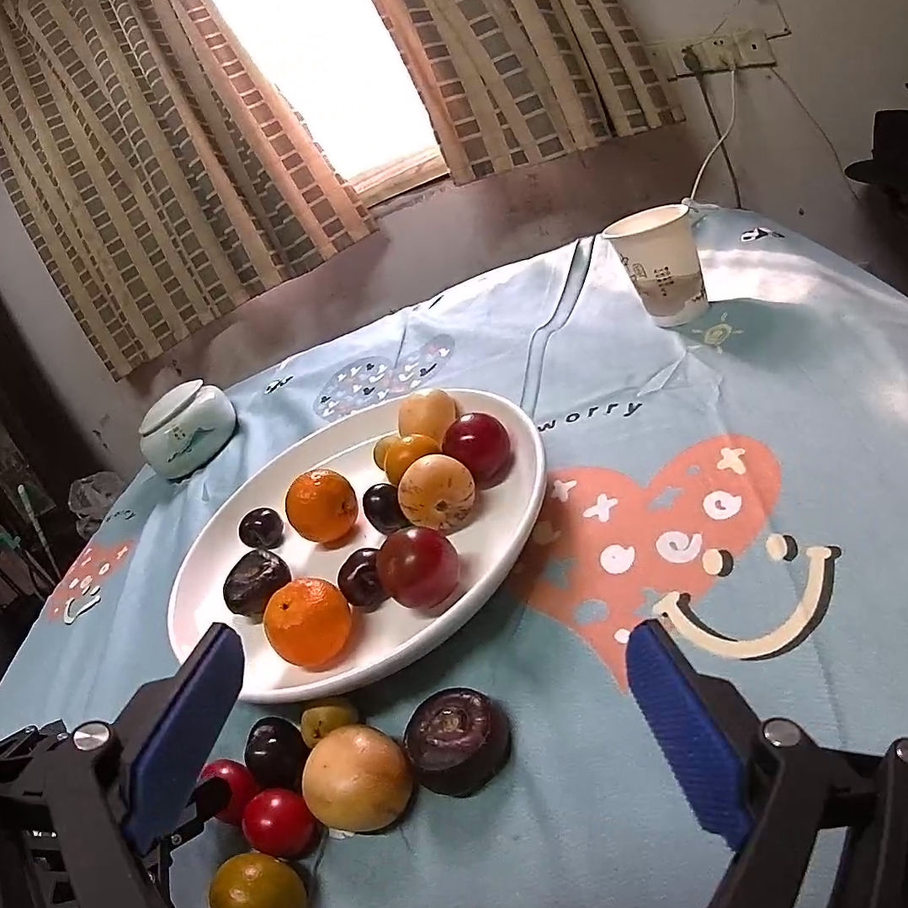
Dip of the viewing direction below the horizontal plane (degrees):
31
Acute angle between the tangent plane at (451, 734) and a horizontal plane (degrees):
8
